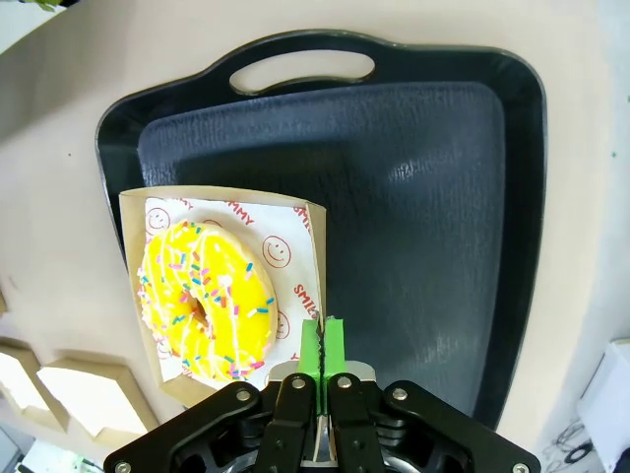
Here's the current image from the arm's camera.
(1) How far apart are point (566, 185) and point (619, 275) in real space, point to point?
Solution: Looks like 1441 mm.
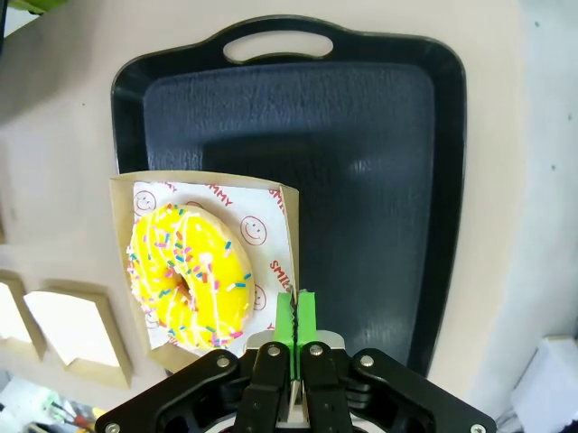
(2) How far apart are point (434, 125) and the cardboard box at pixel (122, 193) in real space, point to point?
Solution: Looks like 237 mm.
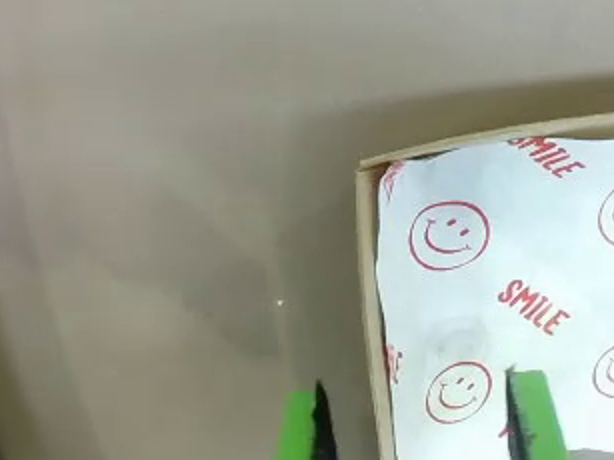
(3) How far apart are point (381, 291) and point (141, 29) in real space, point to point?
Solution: Looks like 79 mm.
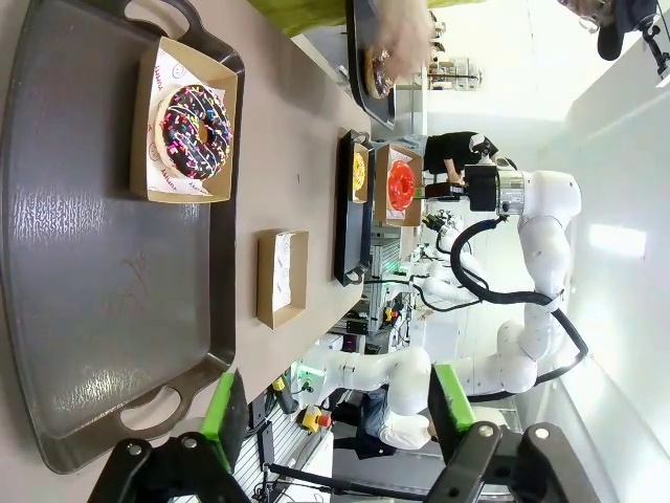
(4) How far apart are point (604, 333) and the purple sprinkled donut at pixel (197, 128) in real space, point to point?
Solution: Looks like 3608 mm.
